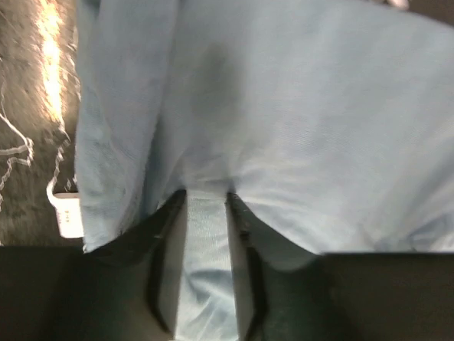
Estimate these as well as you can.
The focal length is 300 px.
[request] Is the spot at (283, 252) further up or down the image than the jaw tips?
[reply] down
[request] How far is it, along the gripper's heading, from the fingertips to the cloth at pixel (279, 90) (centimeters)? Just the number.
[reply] 2.2
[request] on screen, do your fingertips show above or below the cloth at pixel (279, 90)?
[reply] below
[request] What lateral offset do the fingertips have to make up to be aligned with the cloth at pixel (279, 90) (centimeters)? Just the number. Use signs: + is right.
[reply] 3.1
